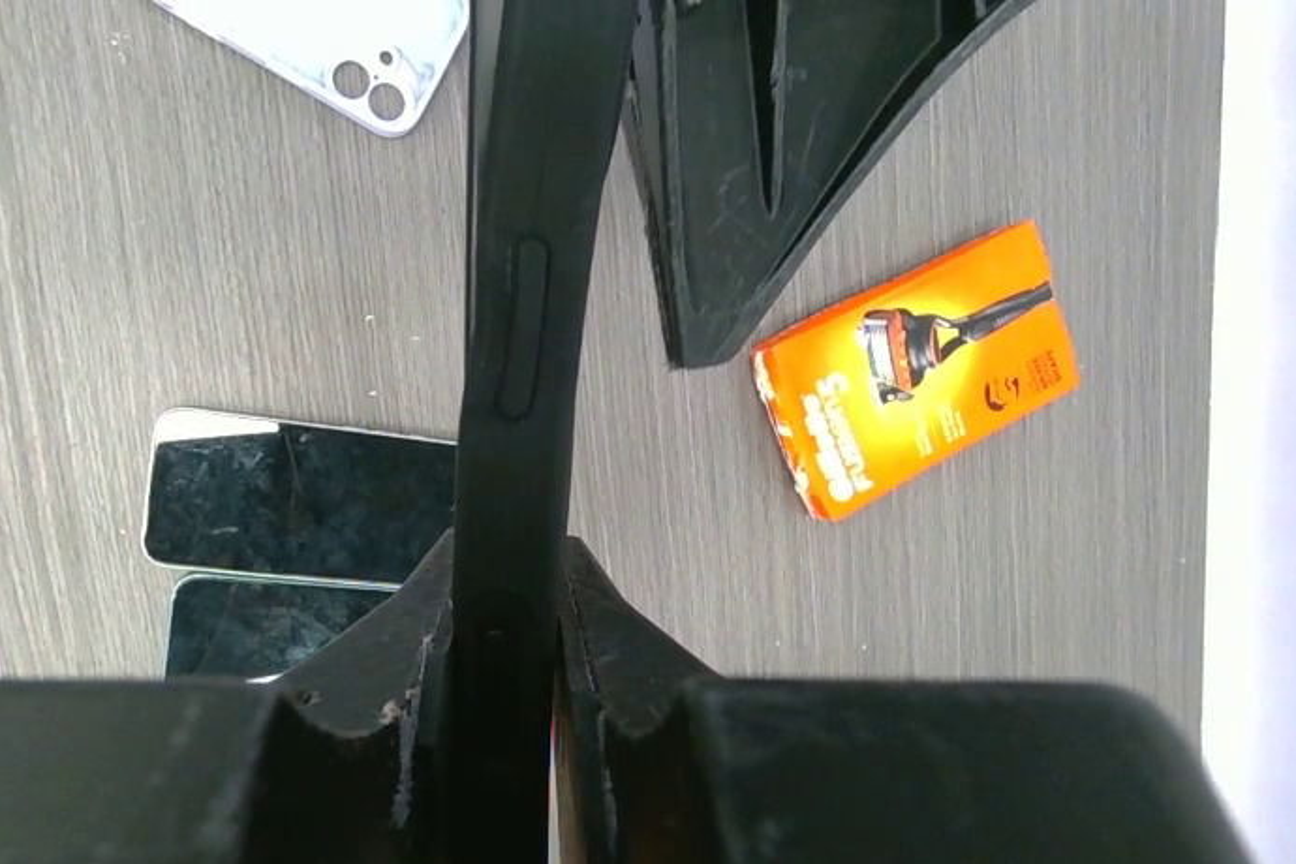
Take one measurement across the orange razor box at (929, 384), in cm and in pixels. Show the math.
Real span ≈ 10.1 cm
Edges: (879, 285), (961, 448)
Span in the image = √((961 − 879)² + (448 − 285)²) = 182 px
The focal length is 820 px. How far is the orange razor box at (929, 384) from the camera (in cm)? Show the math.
Distance from the camera = focal length × real span ÷ span in the image = 820 × 10.1 ÷ 182 = 45.5 cm
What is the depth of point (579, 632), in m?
0.095
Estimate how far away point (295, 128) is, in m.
0.356
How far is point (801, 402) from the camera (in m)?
0.416
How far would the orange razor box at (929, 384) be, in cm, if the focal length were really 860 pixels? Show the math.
Distance from the camera = focal length × real span ÷ span in the image = 860 × 10.1 ÷ 182 = 47.7 cm
